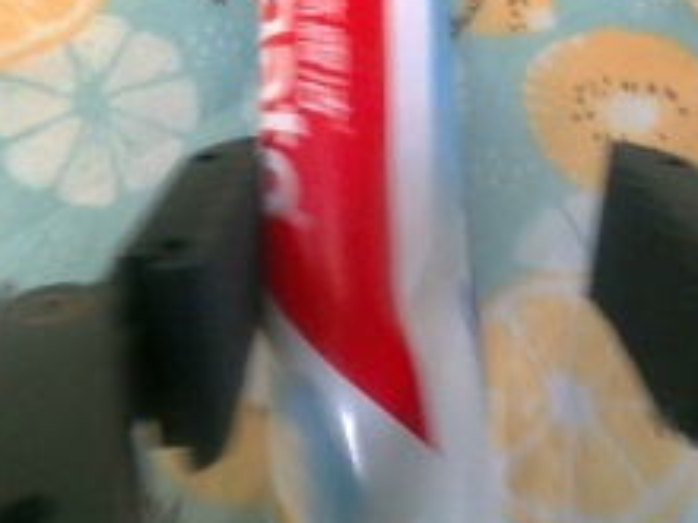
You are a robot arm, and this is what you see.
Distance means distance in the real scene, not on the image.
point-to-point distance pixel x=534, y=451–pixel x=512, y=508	0.4 inches
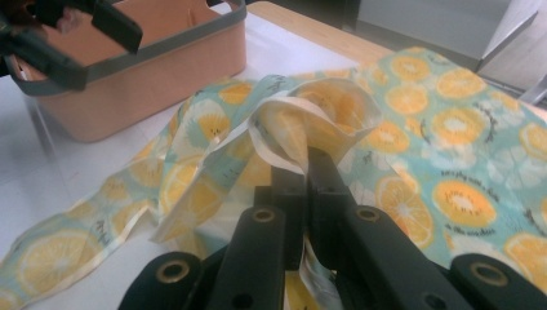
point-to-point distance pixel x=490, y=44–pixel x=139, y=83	67.1 inches
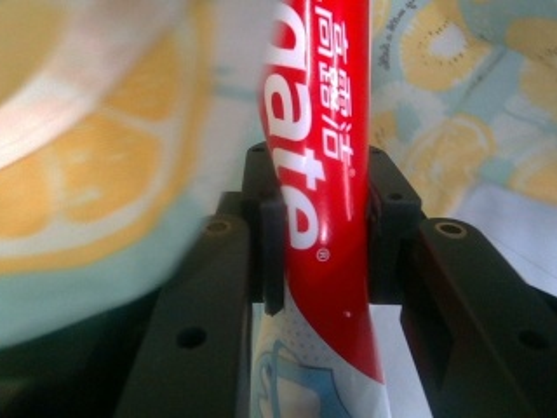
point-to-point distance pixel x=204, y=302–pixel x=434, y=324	1.7 inches
